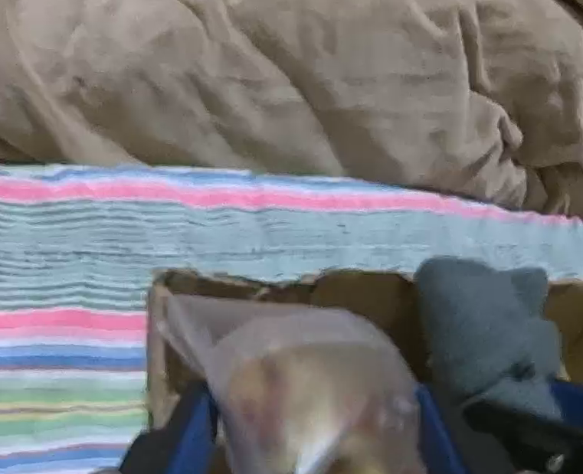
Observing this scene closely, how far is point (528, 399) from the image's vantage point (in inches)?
5.63

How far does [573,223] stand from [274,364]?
0.404 meters

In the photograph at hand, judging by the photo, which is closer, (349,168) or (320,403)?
(320,403)

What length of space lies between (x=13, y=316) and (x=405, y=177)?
0.888 feet

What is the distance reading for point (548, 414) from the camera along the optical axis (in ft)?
0.475

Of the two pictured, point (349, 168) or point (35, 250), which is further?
point (349, 168)

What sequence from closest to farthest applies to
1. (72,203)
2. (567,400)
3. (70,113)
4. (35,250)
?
1. (567,400)
2. (35,250)
3. (72,203)
4. (70,113)

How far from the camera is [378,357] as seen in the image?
0.387 feet

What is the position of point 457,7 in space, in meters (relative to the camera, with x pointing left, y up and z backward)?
(-0.126, 0.182, -0.320)

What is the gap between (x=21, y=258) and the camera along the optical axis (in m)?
0.215

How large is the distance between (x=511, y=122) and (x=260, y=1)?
0.233 m

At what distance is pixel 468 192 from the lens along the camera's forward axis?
1.192 feet

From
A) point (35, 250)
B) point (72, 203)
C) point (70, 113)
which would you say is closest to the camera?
point (35, 250)

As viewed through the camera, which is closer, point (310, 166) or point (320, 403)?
point (320, 403)

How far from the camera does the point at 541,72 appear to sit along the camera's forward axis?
13.70 inches

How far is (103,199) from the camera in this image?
25.0 cm

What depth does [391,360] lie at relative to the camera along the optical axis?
0.120m

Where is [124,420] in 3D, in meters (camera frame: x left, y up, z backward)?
(0.074, -0.078, -0.185)

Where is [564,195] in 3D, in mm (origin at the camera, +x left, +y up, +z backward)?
(-285, 49, -433)

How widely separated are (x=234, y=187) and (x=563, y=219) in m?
0.315

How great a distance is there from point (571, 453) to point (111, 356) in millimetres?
192

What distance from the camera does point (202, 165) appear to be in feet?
1.039

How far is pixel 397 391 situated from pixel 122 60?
10.75 inches
